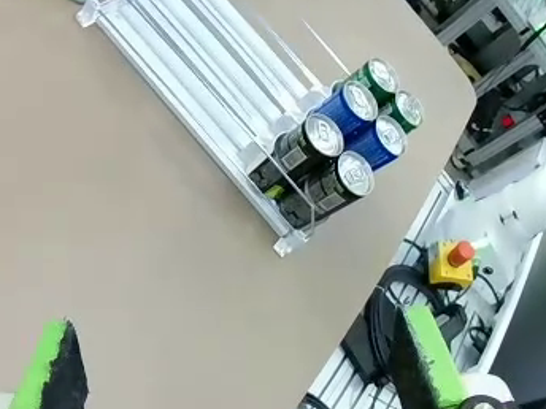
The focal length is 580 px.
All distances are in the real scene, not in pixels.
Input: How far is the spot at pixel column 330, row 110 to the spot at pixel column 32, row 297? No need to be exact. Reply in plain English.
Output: Measured point to point, the spot at pixel column 330, row 110 and the spot at pixel column 32, row 297 are 38cm apart.
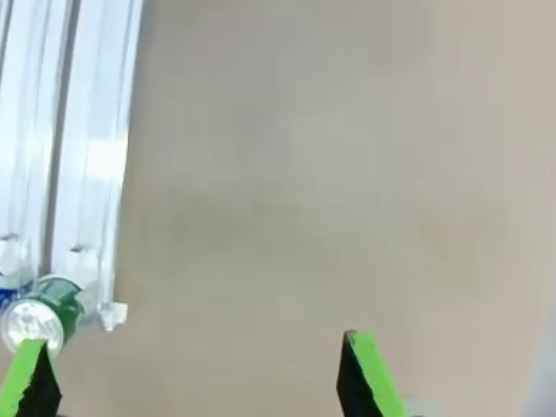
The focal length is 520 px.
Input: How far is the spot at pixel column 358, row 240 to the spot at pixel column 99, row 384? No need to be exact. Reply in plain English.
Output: Measured point to point, the spot at pixel column 358, row 240 and the spot at pixel column 99, row 384 are 31cm apart.
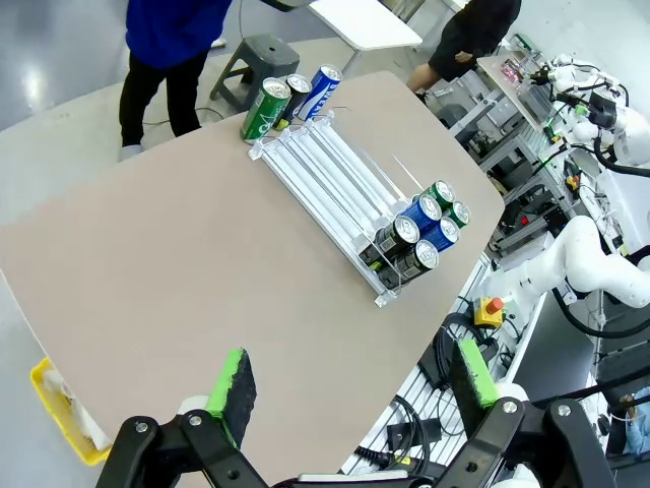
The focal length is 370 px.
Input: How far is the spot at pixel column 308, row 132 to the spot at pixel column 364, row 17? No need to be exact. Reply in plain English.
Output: Measured point to point, the spot at pixel column 308, row 132 and the spot at pixel column 364, row 17 are 88cm apart.
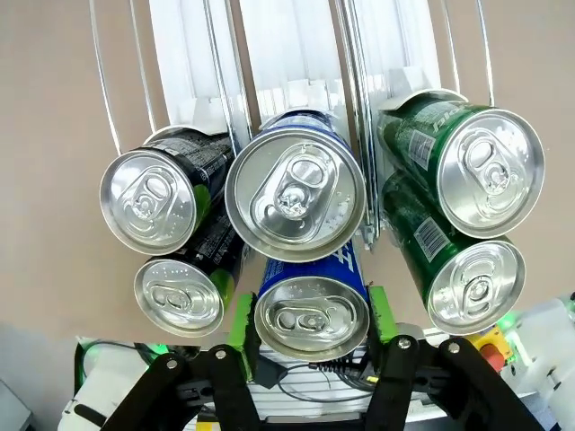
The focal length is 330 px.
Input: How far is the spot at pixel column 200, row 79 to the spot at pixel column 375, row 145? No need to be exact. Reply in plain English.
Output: Measured point to point, the spot at pixel column 200, row 79 and the spot at pixel column 375, row 145 are 14cm apart.
